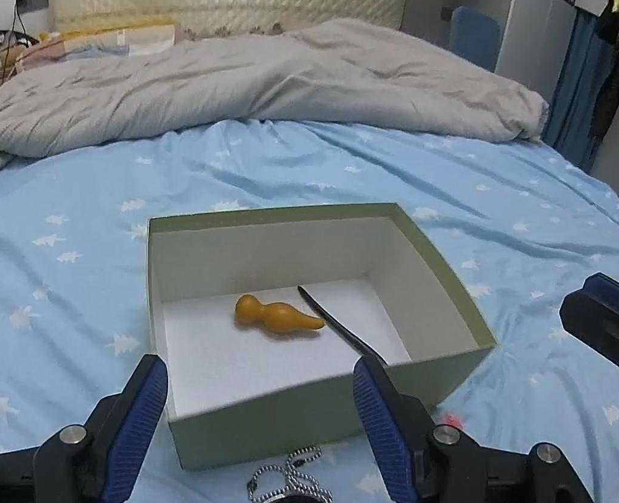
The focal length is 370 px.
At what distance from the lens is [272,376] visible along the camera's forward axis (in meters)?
0.322

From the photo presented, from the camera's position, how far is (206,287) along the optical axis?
361 mm

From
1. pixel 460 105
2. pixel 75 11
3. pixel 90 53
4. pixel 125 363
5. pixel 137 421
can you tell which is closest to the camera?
pixel 137 421

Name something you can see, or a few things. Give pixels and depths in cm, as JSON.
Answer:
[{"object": "bed", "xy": [25, 281], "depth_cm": 33.7}, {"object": "green box", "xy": [327, 420], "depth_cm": 24.3}, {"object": "orange gourd pendant", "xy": [276, 318], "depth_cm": 35.0}]

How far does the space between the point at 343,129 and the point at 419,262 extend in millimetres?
476

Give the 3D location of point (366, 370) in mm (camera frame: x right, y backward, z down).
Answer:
(18, -109, 36)

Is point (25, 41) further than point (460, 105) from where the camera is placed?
Yes

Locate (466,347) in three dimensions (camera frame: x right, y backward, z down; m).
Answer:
(0.135, -0.289, 0.079)

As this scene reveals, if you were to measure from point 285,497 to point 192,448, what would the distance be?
0.082 metres

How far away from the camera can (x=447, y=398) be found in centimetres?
32.7

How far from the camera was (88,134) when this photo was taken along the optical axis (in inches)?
22.22

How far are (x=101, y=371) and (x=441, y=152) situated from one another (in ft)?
2.415

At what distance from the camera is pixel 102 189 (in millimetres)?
488

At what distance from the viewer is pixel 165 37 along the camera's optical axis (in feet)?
3.748

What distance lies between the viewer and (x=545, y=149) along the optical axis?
3.266 ft

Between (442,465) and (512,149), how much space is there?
1.041 m

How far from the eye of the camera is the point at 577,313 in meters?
0.125

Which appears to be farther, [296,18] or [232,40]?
[296,18]
